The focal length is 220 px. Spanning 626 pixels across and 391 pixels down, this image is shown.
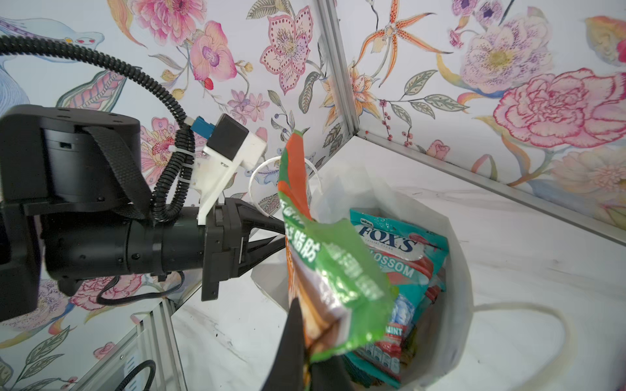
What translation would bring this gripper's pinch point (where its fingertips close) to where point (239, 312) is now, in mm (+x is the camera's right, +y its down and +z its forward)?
(-148, 220, 402)

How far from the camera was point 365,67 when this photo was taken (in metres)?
0.565

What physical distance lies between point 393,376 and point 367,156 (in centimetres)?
51.0

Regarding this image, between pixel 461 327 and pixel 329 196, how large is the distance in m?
0.178

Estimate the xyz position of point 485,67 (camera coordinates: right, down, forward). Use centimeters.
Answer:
(31.4, -19.0, 37.8)

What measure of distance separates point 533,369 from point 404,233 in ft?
0.878

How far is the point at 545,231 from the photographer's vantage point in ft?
1.274

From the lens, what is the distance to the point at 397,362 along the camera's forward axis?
206mm

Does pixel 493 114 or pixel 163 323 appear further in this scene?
pixel 163 323

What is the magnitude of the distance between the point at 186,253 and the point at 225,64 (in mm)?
395

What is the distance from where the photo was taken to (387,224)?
0.285 meters

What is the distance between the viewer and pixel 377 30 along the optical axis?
477mm

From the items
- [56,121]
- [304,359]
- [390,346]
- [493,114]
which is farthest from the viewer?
[493,114]

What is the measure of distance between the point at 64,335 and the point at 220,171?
616 mm

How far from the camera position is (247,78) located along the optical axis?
1.617 ft

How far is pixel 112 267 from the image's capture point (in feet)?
0.571

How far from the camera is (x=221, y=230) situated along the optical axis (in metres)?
0.180

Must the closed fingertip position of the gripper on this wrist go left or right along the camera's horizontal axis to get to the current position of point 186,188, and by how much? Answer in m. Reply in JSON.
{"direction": "left", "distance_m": 0.107}

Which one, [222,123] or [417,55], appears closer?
[222,123]

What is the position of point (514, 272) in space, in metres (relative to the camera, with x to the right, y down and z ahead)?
(0.354, 0.139, 0.369)

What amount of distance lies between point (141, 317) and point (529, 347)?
80.2 centimetres

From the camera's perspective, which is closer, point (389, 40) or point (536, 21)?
point (536, 21)

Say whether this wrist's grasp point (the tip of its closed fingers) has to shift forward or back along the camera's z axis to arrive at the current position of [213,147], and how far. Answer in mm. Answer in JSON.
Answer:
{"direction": "forward", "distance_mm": 95}

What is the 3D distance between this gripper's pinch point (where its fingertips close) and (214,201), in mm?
133

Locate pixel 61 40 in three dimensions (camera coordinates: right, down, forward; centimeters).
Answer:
(-34.9, -19.5, 31.3)

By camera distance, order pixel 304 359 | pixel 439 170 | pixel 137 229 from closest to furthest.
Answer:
pixel 304 359
pixel 137 229
pixel 439 170

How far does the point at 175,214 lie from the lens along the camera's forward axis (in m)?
0.193
